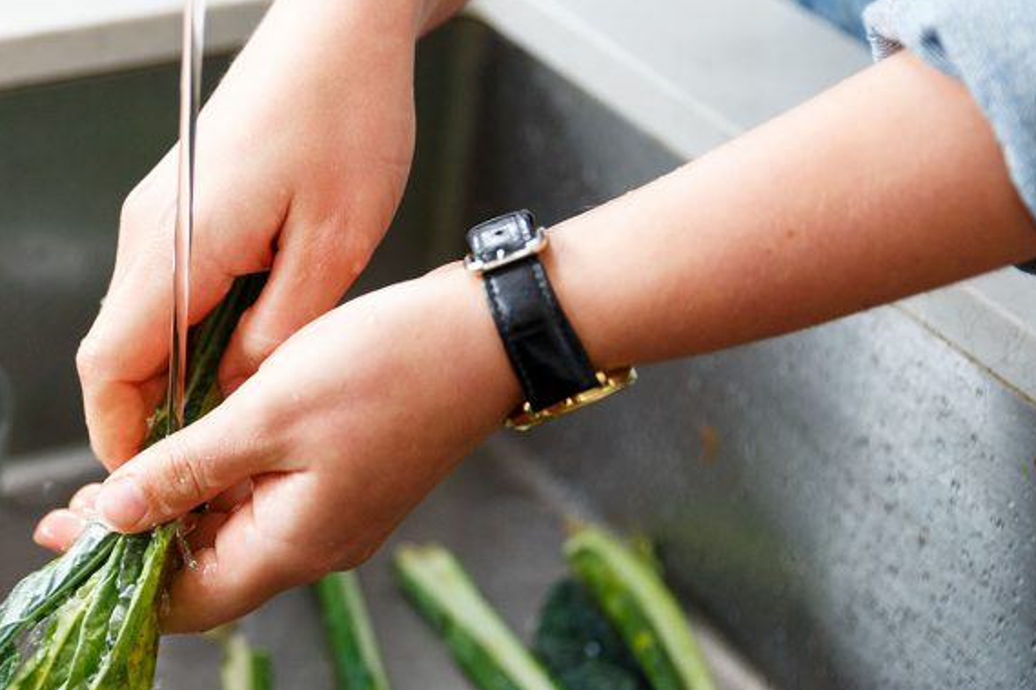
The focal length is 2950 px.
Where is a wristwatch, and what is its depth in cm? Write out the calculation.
Position in the image: (534, 323)
Opposite edges: (490, 219), (572, 410)
Size in pixels = sqrt((572 - 490)^2 + (410 - 219)^2) = 208 px
True size: about 5.0 cm
Distance from the camera = focal length * true size / size in pixels = 2950 * 5.0 / 208 = 70.9 cm
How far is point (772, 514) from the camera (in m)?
0.89
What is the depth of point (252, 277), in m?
0.80
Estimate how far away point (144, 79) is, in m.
0.96
